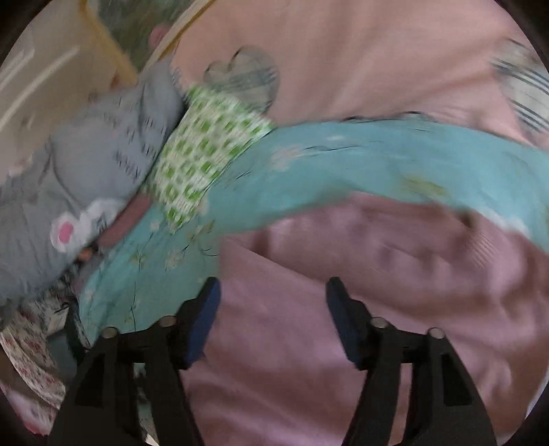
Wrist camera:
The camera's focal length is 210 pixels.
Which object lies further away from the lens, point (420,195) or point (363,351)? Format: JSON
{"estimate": "point (420,195)"}
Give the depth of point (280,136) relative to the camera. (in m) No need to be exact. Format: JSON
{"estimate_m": 0.41}
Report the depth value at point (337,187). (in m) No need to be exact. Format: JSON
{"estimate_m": 0.28}
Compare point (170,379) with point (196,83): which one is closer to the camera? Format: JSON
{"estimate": "point (170,379)"}
